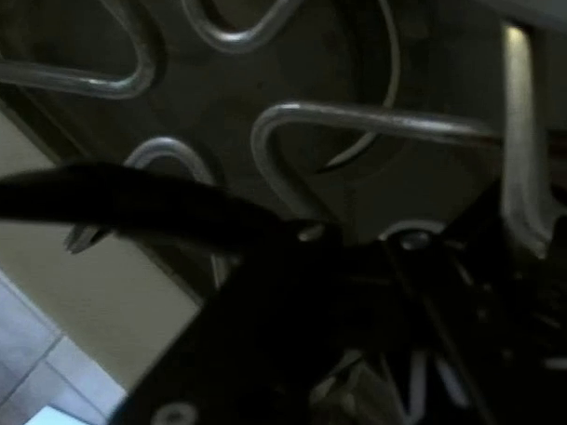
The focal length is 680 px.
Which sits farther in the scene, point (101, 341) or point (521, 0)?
point (101, 341)

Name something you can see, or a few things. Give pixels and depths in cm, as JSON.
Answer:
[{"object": "forked metal handle", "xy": [525, 139], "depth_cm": 13.0}]

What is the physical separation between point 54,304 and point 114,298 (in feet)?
0.110

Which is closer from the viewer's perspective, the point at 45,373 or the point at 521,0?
the point at 521,0

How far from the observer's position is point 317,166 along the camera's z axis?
0.248 meters

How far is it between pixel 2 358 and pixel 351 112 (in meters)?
2.612

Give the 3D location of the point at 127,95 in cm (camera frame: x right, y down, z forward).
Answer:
(-4.7, -3.6, 22.0)

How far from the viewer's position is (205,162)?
224 mm

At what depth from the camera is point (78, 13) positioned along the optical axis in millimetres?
269

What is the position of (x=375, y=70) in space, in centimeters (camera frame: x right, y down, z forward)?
(3.0, -4.6, 21.9)

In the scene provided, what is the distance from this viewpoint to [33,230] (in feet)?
1.083

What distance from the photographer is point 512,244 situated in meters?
0.134

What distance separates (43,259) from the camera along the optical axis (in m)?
0.336

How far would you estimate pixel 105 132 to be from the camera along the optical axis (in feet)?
0.961

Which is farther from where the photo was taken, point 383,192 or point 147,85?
point 383,192

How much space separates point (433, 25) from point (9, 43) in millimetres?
172

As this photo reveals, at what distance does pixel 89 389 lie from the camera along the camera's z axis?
242.0 cm

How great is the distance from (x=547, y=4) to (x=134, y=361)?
27.8 centimetres
